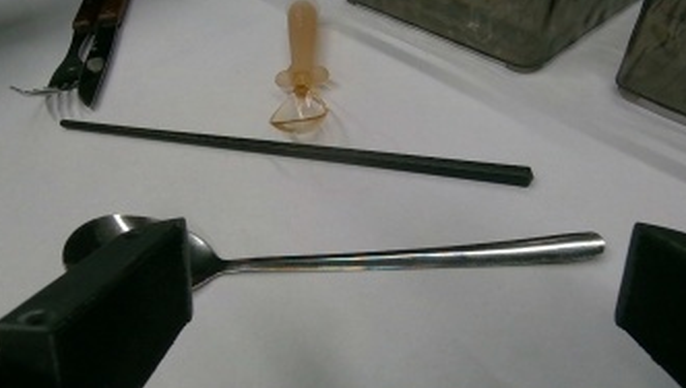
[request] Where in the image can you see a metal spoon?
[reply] (375, 261)
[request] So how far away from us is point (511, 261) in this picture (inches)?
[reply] about 5.9 in
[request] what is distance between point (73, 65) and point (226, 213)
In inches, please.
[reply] about 7.1 in
